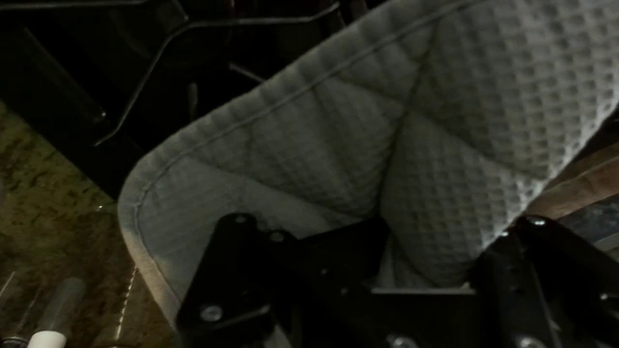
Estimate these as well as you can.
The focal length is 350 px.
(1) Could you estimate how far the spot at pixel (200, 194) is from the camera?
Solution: 0.129 m
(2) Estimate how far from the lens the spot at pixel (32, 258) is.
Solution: 0.404 m
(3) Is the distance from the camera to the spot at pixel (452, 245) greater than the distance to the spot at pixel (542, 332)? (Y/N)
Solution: Y
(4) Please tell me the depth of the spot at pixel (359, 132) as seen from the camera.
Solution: 0.106 m
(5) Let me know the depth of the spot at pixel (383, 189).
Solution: 0.119 m
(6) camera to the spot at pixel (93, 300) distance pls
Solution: 0.460 m
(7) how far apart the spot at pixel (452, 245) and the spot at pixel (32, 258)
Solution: 0.476 m
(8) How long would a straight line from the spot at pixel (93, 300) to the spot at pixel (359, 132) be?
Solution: 0.495 m
